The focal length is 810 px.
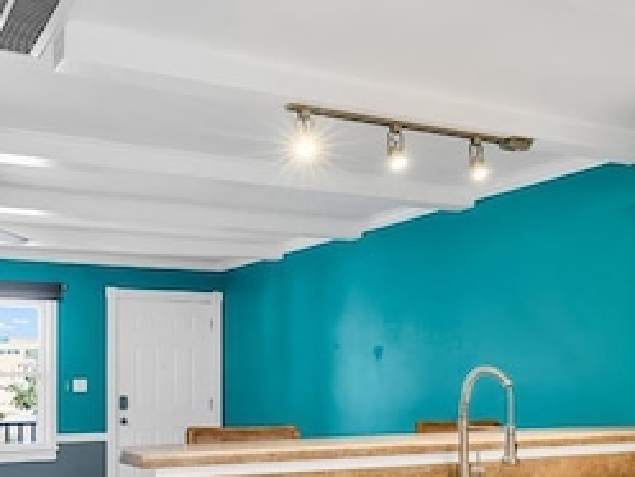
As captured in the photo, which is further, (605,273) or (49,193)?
(49,193)

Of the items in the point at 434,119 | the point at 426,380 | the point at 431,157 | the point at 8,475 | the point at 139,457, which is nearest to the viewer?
the point at 139,457

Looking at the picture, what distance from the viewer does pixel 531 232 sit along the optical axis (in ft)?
15.2

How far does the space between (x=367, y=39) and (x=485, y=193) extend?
220cm

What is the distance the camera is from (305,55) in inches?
120

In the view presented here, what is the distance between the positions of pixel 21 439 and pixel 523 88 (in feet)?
17.2

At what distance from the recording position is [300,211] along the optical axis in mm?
5615

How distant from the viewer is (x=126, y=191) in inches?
191

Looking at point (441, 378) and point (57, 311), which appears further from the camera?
point (57, 311)

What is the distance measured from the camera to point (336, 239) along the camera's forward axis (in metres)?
6.19

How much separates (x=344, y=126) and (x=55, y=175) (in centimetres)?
173

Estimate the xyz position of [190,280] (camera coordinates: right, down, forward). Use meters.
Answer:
(-1.23, 0.42, 7.70)

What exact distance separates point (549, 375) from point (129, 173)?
247 centimetres

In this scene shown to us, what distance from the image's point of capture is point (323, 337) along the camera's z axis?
637 cm

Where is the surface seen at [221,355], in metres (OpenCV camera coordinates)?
(-0.95, 1.16, 7.77)

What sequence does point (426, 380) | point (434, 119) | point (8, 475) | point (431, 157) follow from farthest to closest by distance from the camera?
point (8, 475)
point (426, 380)
point (431, 157)
point (434, 119)

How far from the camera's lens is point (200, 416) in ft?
24.8

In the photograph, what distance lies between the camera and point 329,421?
6.20 meters

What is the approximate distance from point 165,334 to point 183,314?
0.27m

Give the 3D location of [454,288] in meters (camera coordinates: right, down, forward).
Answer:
(0.84, 0.33, 5.13)

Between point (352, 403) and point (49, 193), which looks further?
point (352, 403)

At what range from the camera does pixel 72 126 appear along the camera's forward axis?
3.77 m

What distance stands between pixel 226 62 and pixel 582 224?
2209 mm
